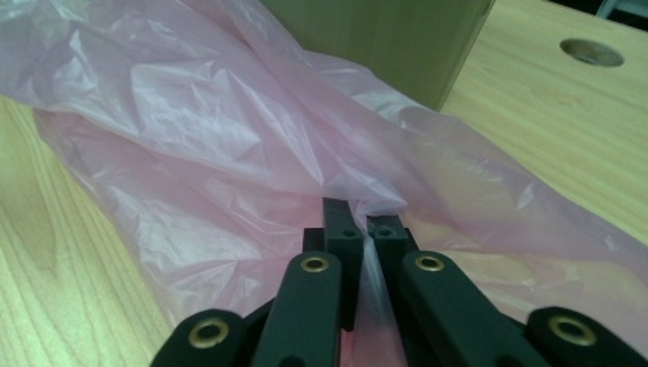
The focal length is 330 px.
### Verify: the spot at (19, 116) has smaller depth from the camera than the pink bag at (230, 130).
nope

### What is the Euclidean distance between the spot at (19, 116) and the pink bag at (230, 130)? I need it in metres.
About 0.161 metres, straight-line.

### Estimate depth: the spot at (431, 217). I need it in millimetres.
That's 146 millimetres.

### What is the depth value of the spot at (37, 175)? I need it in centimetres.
Somewhere near 16.8 centimetres.

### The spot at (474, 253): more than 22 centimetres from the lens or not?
nope

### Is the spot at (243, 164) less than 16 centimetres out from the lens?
yep

